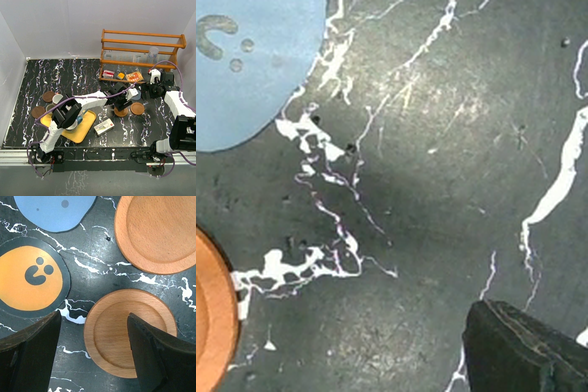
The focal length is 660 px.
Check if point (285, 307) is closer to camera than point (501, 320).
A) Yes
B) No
B

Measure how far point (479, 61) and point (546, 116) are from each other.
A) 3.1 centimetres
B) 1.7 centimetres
A

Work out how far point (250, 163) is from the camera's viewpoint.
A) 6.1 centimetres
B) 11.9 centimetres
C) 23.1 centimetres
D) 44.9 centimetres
C

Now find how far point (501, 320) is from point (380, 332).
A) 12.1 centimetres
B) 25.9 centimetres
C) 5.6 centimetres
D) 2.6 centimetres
A

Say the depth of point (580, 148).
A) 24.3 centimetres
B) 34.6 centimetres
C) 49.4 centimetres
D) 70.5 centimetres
A

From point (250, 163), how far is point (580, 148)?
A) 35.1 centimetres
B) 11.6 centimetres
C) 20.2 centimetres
B

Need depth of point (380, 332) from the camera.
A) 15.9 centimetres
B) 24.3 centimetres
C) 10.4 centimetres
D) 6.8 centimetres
B

